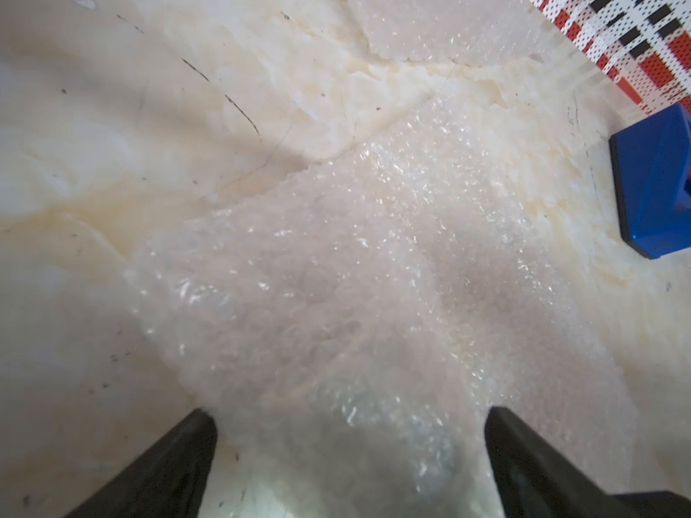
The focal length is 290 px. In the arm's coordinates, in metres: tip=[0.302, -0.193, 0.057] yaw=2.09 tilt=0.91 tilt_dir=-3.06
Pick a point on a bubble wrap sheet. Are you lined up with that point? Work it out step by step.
Bubble wrap sheet: pixel (479, 33)
Spot straight below the gripper: (302, 407)
Offset right in the image ≈ 0.158 m
Offset up in the image ≈ 0.301 m
Image right, in the arm's axes = (cos(yaw), sin(yaw)) = (cos(2.09), sin(2.09)) = (-0.496, 0.868)
Image up, in the arm's axes = (-sin(yaw), cos(yaw)) = (-0.868, -0.496)
Move = offset right × image right + offset up × image up = 0.158 × (-0.496, 0.868) + 0.301 × (-0.868, -0.496) = (-0.340, -0.012) m
Goal = tip + move = (0.302, -0.193) + (-0.340, -0.012) = (-0.038, -0.205) m
Distance to move = √((-0.340)² + (-0.012)²) = 0.340 m
Lined up (within 0.02 m)? 0.340 ≥ 0.02, so no
